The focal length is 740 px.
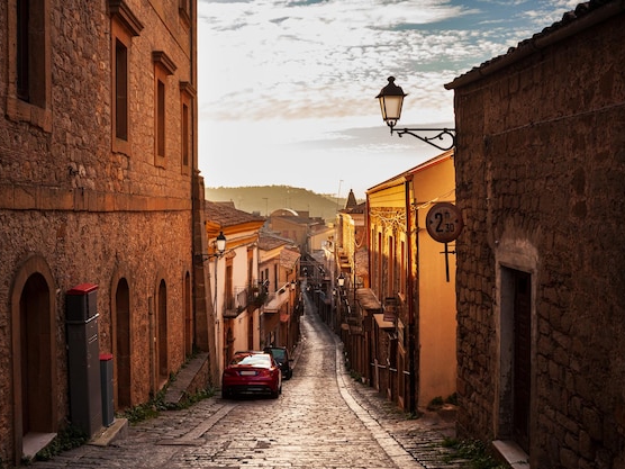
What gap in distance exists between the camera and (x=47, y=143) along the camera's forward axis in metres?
8.00

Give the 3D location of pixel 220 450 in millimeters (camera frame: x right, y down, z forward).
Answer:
(-1156, 2722, 9277)

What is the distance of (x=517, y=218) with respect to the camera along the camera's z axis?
7.23 meters

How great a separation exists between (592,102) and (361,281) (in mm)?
24676

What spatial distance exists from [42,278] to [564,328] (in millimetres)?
5291

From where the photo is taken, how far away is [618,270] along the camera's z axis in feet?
17.1

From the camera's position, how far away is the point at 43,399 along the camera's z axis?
804 centimetres

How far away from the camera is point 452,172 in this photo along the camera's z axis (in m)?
15.7

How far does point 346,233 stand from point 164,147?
2789 cm

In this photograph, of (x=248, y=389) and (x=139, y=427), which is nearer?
(x=139, y=427)

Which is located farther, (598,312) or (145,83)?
(145,83)

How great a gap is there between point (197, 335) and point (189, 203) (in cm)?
336

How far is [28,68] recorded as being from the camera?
25.5 ft

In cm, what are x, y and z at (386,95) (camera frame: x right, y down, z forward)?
(102, -193, 1024)

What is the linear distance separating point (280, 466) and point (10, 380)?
3.03 m

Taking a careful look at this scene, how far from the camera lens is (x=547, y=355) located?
6.53 metres

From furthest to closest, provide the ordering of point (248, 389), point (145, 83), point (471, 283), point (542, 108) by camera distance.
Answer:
point (248, 389) → point (145, 83) → point (471, 283) → point (542, 108)

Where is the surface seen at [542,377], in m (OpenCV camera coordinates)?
(2.06, 1.28, 6.64)

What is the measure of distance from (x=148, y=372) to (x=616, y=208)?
9678mm

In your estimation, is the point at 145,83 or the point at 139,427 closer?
the point at 139,427

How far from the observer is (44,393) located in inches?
317

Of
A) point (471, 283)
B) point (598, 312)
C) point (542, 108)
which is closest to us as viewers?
point (598, 312)

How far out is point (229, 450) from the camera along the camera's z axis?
9.33 m
